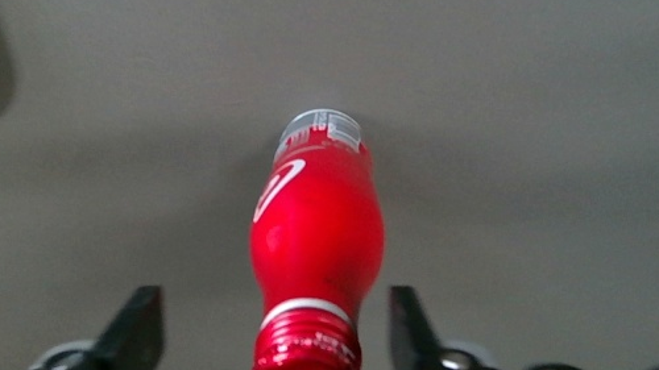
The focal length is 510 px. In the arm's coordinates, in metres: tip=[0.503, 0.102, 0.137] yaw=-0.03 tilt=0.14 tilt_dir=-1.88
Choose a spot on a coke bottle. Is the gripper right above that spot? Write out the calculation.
Coke bottle: pixel (316, 242)
Going straight down, the gripper lands at: (269, 305)
Error right in the image ≈ 0.015 m
Error up in the image ≈ 0.016 m
Image right, in the arm's axes = (cos(yaw), sin(yaw)) = (cos(-0.03), sin(-0.03)) = (1.000, -0.030)
Image up, in the arm's axes = (-sin(yaw), cos(yaw)) = (0.030, 1.000)
Move = error right × image right + error up × image up = 0.015 × (1.000, -0.030) + 0.016 × (0.030, 1.000) = (0.015, 0.016) m
New position = tip + move = (0.503, 0.102) + (0.015, 0.016) = (0.518, 0.118) m
Distance to move = √(0.015² + 0.016²) = 0.022 m
Lined up (within 0.02 m)? 0.022 ≥ 0.02, so no
